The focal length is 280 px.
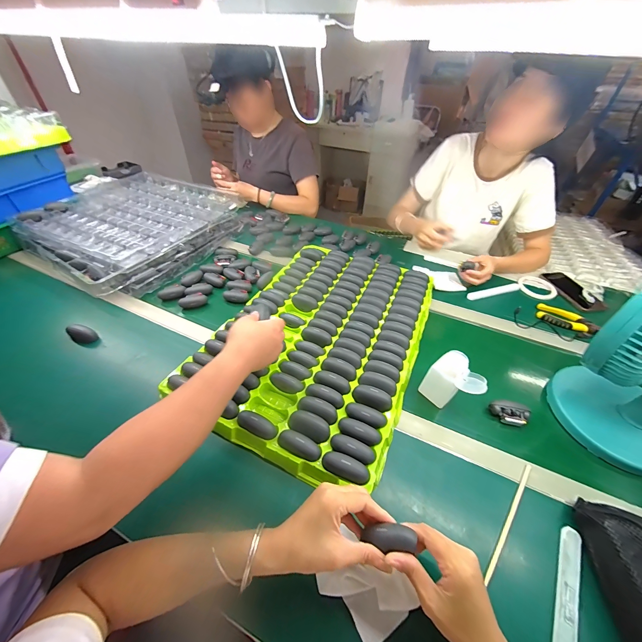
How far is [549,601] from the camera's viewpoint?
0.328 m

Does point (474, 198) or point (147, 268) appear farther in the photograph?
point (474, 198)

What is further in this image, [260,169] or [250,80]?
[260,169]

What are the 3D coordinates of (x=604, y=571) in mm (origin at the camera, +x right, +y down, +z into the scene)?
(341, 301, 333)

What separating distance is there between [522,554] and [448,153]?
0.923 metres

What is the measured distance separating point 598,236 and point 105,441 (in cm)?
151.2

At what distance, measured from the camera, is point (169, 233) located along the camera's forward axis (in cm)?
74.8

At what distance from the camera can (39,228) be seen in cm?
73.3

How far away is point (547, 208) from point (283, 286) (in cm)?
76.5

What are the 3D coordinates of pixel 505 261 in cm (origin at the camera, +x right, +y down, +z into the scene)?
(55.7, -18.0, 83.9)

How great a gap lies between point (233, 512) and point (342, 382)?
29.8 centimetres

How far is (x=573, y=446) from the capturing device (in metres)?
0.584

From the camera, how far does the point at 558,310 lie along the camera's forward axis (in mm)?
691

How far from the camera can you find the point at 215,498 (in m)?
0.492

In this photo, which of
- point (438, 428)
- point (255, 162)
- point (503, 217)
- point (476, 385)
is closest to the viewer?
point (476, 385)

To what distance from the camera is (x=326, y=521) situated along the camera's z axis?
0.299 m

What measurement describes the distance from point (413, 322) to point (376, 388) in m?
0.217

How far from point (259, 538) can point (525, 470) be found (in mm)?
404

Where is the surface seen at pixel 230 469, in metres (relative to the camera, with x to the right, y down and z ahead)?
(-0.164, 0.269, 0.503)

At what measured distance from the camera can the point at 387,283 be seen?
720mm

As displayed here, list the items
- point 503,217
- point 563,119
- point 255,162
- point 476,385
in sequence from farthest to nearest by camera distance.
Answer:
point 255,162 → point 503,217 → point 563,119 → point 476,385

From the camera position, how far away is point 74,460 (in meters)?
0.291

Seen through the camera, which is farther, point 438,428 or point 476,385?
point 438,428
